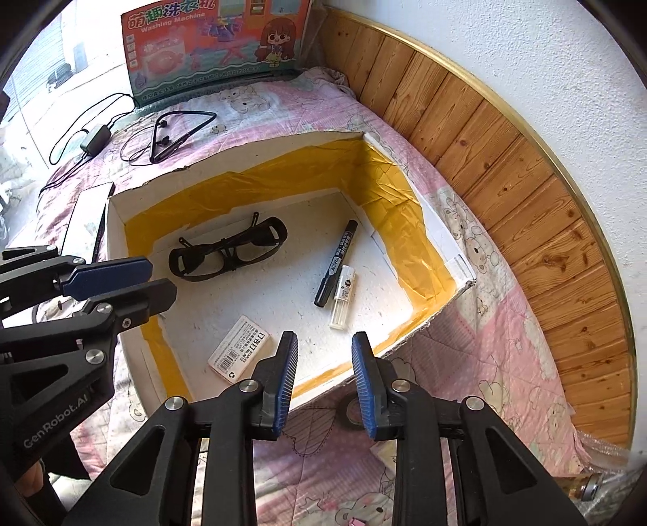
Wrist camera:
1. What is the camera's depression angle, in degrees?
About 61 degrees.
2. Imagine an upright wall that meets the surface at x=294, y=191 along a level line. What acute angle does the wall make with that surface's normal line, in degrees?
About 85 degrees.
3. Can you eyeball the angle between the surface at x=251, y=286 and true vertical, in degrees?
About 90 degrees.
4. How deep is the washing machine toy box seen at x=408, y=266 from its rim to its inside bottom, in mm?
About 111 mm.
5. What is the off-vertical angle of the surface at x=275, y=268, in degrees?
About 90 degrees.
